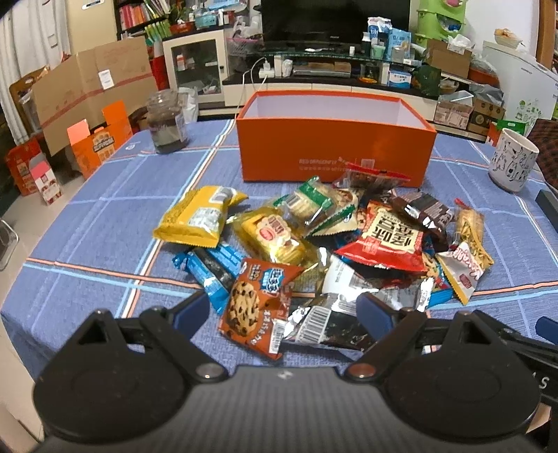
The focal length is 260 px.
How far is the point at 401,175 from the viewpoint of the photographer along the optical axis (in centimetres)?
28.1

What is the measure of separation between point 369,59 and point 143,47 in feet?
4.808

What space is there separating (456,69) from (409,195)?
1.699 metres

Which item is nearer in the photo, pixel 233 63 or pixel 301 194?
pixel 301 194

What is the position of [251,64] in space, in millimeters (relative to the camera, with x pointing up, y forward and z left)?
(1109, 1451, 242)

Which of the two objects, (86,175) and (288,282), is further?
(86,175)

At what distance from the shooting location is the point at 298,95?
441 mm

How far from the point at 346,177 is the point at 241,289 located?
195 millimetres

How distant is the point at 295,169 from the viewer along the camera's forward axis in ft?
1.215

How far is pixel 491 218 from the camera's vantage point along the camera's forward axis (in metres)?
0.327

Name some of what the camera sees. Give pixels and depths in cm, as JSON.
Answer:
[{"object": "red-edged packet", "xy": [375, 178], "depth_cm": 28.9}, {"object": "silver wrapper", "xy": [324, 324], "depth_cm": 19.2}, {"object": "cookie packet", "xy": [256, 303], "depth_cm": 20.5}]

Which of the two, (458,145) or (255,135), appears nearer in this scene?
(255,135)

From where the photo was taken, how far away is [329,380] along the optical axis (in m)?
0.055

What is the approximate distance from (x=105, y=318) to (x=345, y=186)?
30.6 cm

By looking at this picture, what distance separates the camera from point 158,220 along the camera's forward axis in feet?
1.114

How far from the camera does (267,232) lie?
10.43 inches

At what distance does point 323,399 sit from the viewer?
0.049m

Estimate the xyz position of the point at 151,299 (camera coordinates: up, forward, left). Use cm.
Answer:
(-7.3, 24.8, 14.7)
